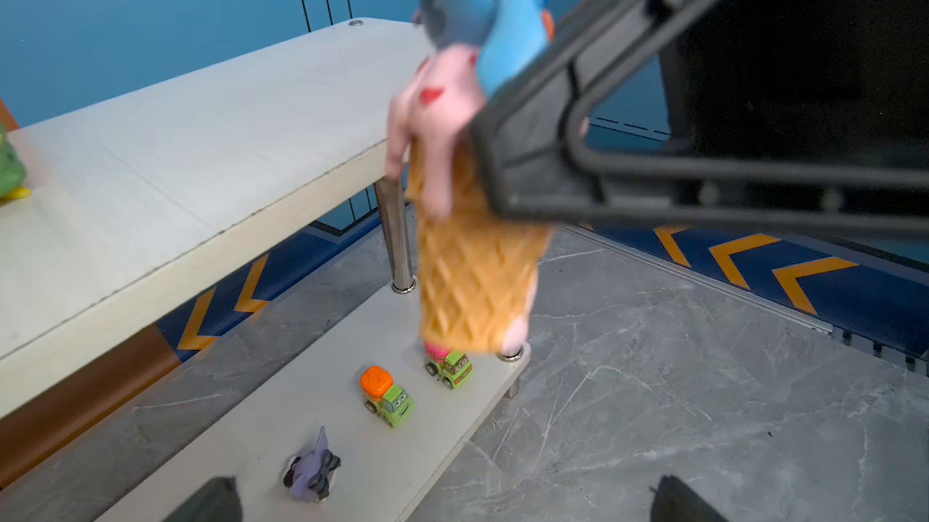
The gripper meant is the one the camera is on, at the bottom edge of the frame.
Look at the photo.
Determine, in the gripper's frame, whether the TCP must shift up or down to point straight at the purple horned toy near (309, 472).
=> You'd move down.
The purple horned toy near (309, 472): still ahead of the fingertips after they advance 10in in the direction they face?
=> no
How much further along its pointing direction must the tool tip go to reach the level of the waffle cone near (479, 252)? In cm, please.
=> Roughly 0.6cm ahead of the tips.
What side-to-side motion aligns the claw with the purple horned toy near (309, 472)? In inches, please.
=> For the purple horned toy near (309, 472): 4.3in left.
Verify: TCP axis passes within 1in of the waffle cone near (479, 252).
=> no
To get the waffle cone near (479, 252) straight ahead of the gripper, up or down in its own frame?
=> Move up.
